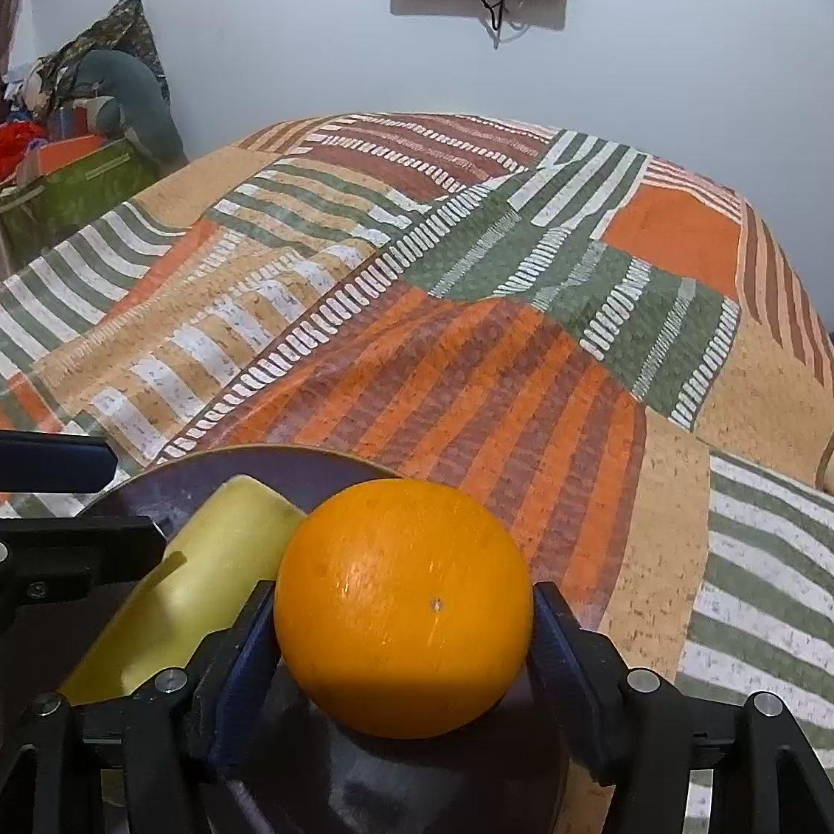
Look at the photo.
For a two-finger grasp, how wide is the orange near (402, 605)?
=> I'd say 5.7 cm.
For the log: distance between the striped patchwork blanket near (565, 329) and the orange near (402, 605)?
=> It comes to 18.9 cm.
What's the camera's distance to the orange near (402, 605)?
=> Estimated at 8.6 cm.
